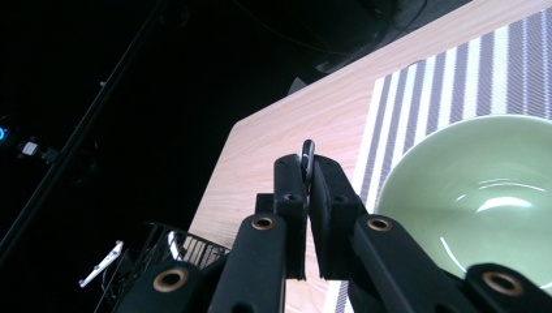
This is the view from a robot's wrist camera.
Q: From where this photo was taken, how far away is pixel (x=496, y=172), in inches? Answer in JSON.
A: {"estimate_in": 7.7}
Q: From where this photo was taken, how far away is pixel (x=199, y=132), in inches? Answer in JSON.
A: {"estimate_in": 54.5}
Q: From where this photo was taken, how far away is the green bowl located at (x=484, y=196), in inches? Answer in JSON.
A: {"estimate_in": 8.1}
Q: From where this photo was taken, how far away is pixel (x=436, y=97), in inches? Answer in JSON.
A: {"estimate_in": 11.9}
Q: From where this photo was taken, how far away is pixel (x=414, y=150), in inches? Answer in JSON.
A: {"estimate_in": 8.2}
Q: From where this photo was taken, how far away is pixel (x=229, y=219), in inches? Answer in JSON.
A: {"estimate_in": 22.0}
